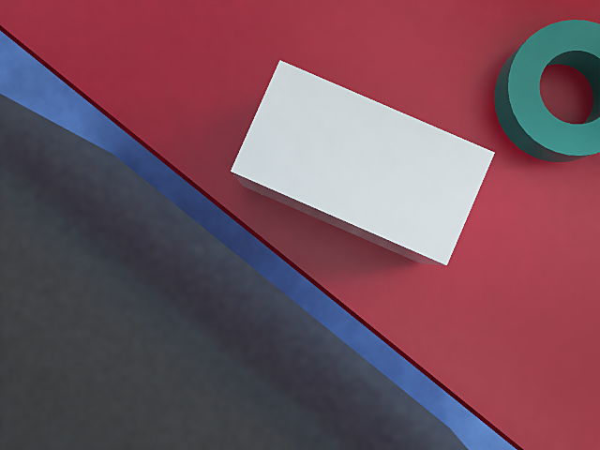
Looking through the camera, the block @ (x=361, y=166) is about 23 centimetres away.
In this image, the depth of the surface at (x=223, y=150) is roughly 28 centimetres.
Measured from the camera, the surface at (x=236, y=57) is 28 centimetres away.
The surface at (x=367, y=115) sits 23 centimetres from the camera.
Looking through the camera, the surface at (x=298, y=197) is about 23 centimetres away.
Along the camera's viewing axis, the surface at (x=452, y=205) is 23 centimetres out.
